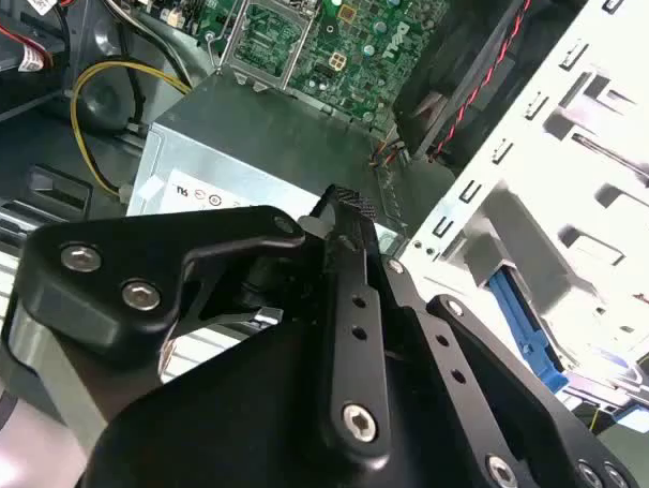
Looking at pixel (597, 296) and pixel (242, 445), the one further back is pixel (597, 296).
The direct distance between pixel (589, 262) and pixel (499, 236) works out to 0.12 meters.
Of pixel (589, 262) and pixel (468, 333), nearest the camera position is pixel (468, 333).
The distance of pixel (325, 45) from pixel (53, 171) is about 0.20 meters.
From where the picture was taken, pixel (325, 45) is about 0.31 meters away.
